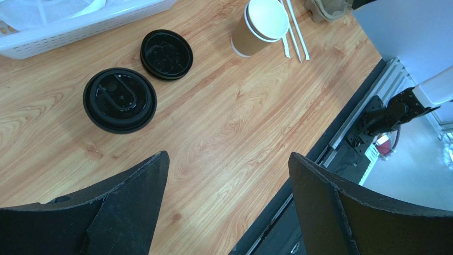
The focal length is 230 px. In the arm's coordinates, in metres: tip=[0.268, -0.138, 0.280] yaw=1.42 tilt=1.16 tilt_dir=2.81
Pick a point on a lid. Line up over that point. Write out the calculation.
Lid: at (120, 98)
Spot straight below the gripper: (169, 176)
Gap right in the picture: about -0.084 m
Gap up in the picture: about 0.090 m
Picture right, in the arm's axes = (cos(yaw), sin(yaw)) = (cos(1.42), sin(1.42)) = (0.150, 0.989)
Picture up, in the arm's axes = (-sin(yaw), cos(yaw)) = (-0.989, 0.150)
Move = gap right * picture right + gap up * picture up = -0.084 * (0.150, 0.989) + 0.090 * (-0.989, 0.150) = (-0.102, -0.070) m
Target = tip + move = (0.268, -0.138) + (-0.102, -0.070) = (0.166, -0.208) m
Length of the move = sqrt((-0.102)^2 + (-0.070)^2) = 0.124 m
Lined up before the move (within 0.02 m)? 0.124 >= 0.02, so no
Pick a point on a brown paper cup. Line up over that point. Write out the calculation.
Brown paper cup: at (249, 43)
Spot straight below the gripper: (169, 176)
Gap right in the picture: about 0.124 m
Gap up in the picture: about 0.255 m
Picture right, in the arm's axes = (cos(yaw), sin(yaw)) = (cos(1.42), sin(1.42)) = (0.150, 0.989)
Picture up, in the arm's axes = (-sin(yaw), cos(yaw)) = (-0.989, 0.150)
Move = gap right * picture right + gap up * picture up = 0.124 * (0.150, 0.989) + 0.255 * (-0.989, 0.150) = (-0.234, 0.161) m
Target = tip + move = (0.268, -0.138) + (-0.234, 0.161) = (0.034, 0.023) m
Length of the move = sqrt((-0.234)^2 + 0.161^2) = 0.284 m
Lined up before the move (within 0.02 m)? 0.284 >= 0.02, so no
